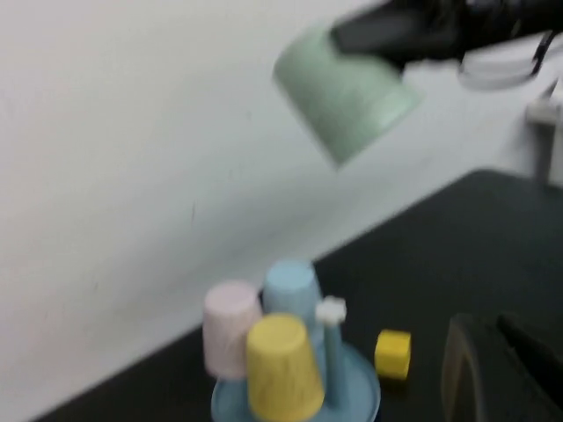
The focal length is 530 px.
Question: I want to know how far the spot at pixel (77, 125) is from the camera. Measure in cm.
Answer: The z-distance from the camera to the spot at pixel (77, 125) is 55.7 centimeters.

Question: What's the straight distance from the spot at pixel (357, 42) over to the spot at pixel (91, 164) in cm?
Answer: The straight-line distance between the spot at pixel (357, 42) and the spot at pixel (91, 164) is 32.6 centimeters.

Question: distance camera the spot at pixel (114, 357)
Measure in cm.
Answer: The image puts the spot at pixel (114, 357) at a depth of 67.4 centimeters.

Question: I want to know how far the spot at pixel (357, 42) is from the camera. Measure in cm.
Answer: The z-distance from the camera to the spot at pixel (357, 42) is 39.9 centimeters.

Question: Say which is nearer to the lens: the spot at pixel (317, 229) or the spot at pixel (91, 164).
Answer: Looking at the spot at pixel (317, 229) and the spot at pixel (91, 164), the camera sits closer to the spot at pixel (91, 164).

